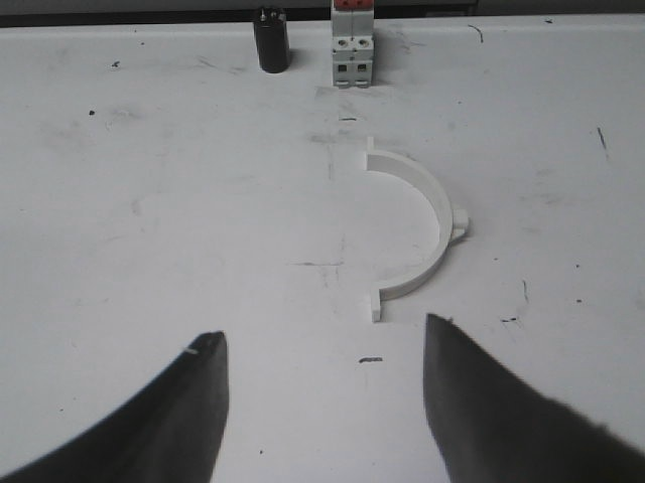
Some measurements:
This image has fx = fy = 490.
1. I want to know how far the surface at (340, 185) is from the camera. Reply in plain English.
The estimated depth of the surface at (340, 185) from the camera is 40.2 centimeters.
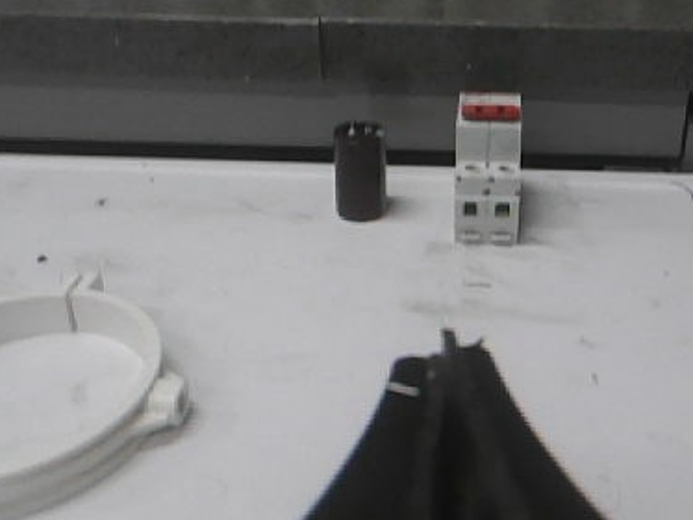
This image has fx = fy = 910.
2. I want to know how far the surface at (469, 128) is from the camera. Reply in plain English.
The estimated depth of the surface at (469, 128) from the camera is 47.8 centimeters.
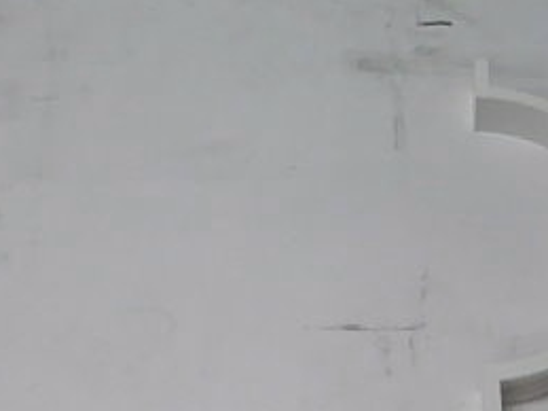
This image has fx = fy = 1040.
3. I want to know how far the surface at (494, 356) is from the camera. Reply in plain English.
The estimated depth of the surface at (494, 356) from the camera is 35.1 centimeters.
